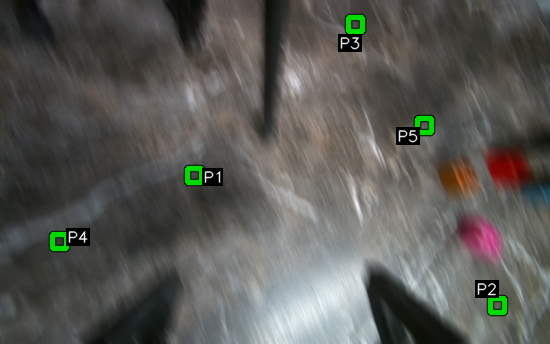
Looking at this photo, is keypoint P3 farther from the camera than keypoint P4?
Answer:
yes
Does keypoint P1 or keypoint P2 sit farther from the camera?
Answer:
Keypoint P2 is further.
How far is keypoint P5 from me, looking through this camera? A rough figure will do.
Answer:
27 cm, roughly.
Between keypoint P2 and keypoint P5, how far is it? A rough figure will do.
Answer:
The distance is about 23 cm.
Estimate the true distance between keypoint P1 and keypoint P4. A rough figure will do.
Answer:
Close to 10 cm.
